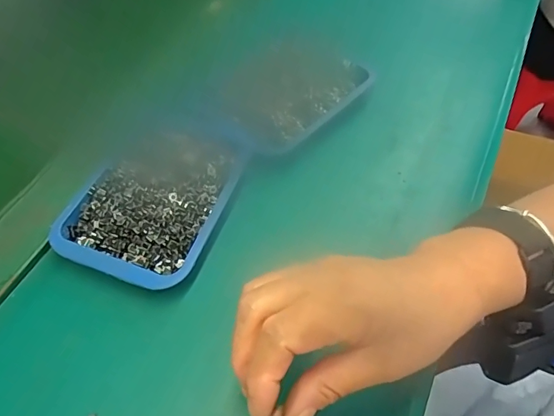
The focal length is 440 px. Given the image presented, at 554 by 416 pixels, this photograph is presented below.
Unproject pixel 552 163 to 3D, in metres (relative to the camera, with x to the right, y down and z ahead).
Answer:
(0.623, -0.101, 0.987)

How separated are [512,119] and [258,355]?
110.1cm

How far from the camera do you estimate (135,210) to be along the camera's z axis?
33.8cm

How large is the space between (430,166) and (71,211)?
12.04 inches

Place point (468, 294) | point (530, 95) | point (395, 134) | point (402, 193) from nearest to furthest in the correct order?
1. point (468, 294)
2. point (402, 193)
3. point (395, 134)
4. point (530, 95)

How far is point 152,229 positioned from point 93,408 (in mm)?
126

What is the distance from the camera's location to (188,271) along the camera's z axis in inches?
12.47

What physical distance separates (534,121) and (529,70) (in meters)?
0.521

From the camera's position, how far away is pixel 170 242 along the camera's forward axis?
1.076ft

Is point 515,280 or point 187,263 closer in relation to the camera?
point 515,280

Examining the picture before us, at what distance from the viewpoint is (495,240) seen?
253 millimetres

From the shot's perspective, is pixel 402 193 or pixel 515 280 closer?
pixel 515 280

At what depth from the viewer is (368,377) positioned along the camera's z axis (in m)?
0.205

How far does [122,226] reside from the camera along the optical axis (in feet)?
1.094

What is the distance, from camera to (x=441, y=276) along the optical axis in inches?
8.96

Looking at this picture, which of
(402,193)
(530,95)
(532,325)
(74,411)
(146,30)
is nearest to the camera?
(532,325)

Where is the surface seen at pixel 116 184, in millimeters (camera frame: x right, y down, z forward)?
(-130, -19, 354)

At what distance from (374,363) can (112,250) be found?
21.2cm

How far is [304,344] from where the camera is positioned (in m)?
0.190

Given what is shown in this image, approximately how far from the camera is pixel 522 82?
105.9cm

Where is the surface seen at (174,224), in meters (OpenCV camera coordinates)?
(-0.079, 0.013, 0.334)

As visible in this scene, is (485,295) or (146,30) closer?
(485,295)
